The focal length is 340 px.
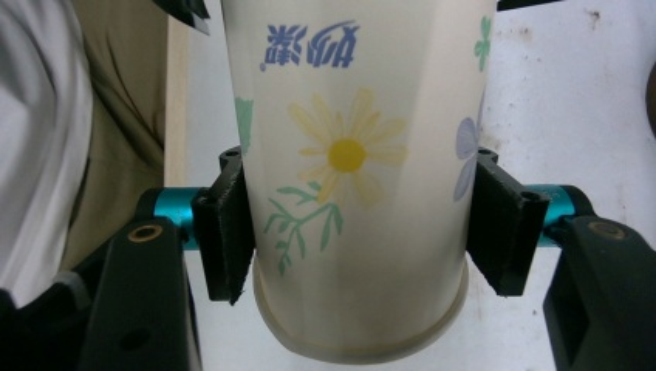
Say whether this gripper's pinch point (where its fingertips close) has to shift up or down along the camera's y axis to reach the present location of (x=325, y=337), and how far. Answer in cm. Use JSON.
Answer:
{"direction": "down", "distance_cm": 3.3}

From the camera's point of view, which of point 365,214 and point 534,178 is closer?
point 365,214

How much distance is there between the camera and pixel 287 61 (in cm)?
6.4

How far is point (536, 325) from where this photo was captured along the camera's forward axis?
192mm

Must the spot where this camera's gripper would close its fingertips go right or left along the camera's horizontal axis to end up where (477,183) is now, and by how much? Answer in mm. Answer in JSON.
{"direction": "right", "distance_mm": 31}

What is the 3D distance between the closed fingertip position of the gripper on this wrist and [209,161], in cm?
11.1

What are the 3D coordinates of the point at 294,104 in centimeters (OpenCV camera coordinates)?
(-0.7, -1.6, 6.7)

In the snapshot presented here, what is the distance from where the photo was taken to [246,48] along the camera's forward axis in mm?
68

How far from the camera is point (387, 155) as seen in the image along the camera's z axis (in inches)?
2.72

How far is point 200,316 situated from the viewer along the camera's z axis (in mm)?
181

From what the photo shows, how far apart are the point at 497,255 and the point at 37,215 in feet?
0.94

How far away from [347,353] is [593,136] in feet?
0.70

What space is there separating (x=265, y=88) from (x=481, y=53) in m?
0.05

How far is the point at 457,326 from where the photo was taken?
18.9 cm

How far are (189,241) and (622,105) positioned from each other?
265 mm

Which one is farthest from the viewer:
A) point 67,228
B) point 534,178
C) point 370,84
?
point 67,228

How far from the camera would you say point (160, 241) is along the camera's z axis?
0.217ft

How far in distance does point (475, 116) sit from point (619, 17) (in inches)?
9.15

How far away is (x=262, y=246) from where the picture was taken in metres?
0.09

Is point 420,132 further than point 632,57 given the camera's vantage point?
No

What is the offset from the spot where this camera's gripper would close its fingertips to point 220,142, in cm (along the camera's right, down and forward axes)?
(-7.0, -3.1, 8.0)

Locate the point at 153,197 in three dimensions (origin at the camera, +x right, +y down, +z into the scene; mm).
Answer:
(-42, 3, 81)

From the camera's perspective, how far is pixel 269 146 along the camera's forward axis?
0.07 m

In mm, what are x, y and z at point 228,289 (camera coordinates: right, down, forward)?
(-24, 25, 80)

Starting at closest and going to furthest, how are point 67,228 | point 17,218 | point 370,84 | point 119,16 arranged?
1. point 370,84
2. point 17,218
3. point 67,228
4. point 119,16

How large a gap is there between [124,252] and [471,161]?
0.252 ft

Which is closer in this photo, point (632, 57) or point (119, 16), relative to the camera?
point (632, 57)
